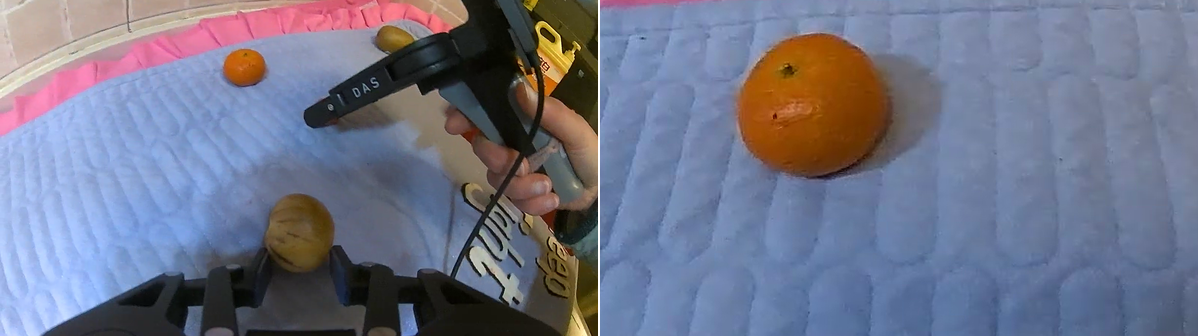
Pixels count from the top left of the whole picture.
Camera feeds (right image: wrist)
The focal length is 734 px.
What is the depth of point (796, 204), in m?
0.203
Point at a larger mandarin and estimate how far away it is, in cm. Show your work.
Position in the image: (811, 104)
Edges: (749, 70), (878, 144)
Apparent span = √((878 - 749)² + (144 - 70)²) = 149 px
Physical span ≈ 4.2 cm
Depth = focal length × physical span / apparent span = 734 × 4.2 / 149 = 20.7 cm
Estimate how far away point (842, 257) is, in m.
0.193
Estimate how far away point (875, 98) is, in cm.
19.7
